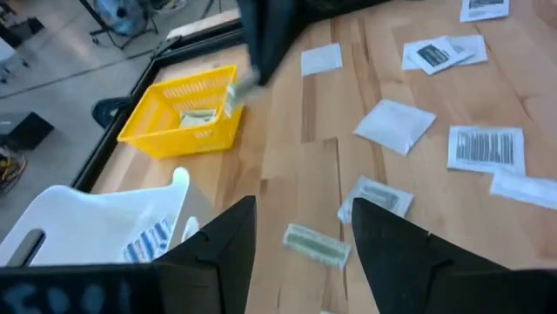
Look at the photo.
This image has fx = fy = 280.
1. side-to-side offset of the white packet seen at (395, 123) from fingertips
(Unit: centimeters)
11.2cm right
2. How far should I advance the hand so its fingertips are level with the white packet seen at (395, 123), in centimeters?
19.9cm
